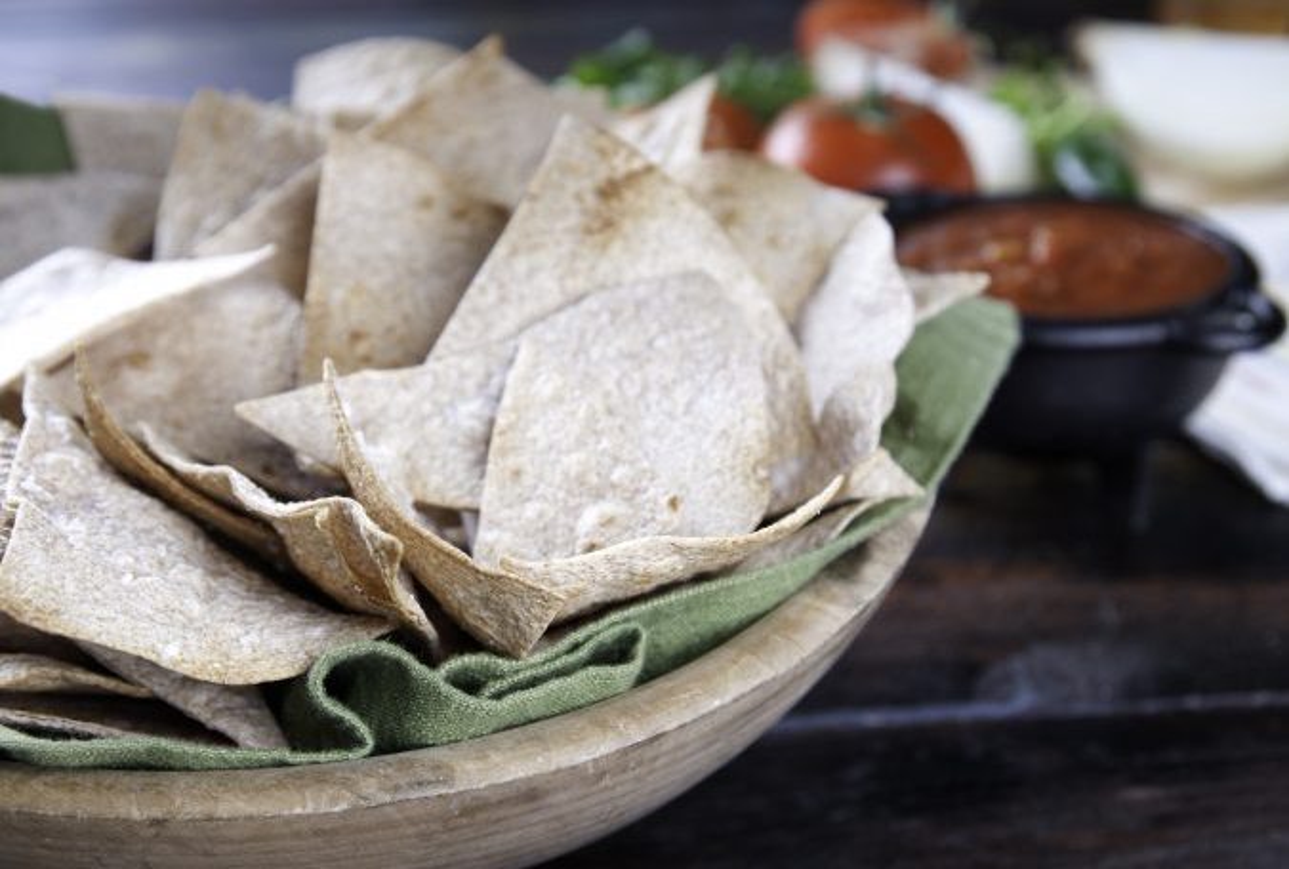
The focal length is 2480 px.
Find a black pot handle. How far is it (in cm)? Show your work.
Position in the image: (1230, 324)
Opposite edges: (1169, 338), (1282, 313)
Span in pixels = √((1282 - 1169)² + (338 - 313)²) = 116 px
Real span ≈ 3.1 cm
Distance = focal length · real span / span in pixels = 2480 · 3.1 / 116 = 66.3 cm
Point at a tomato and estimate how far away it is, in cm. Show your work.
Position in the image: (870, 145)
Opposite edges: (767, 132), (969, 159)
Span in pixels = √((969 - 767)² + (159 - 132)²) = 204 px
Real span ≈ 7.5 cm
Distance = focal length · real span / span in pixels = 2480 · 7.5 / 204 = 91.2 cm
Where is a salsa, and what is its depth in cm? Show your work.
Position in the image: (1070, 256)
Opposite edges: (899, 241), (1227, 275)
Span in pixels = √((1227 - 899)² + (275 - 241)²) = 330 px
Real span ≈ 9.4 cm
Distance = focal length · real span / span in pixels = 2480 · 9.4 / 330 = 70.6 cm
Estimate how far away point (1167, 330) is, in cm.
66.0
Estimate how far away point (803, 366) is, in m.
0.58
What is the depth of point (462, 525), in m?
0.55
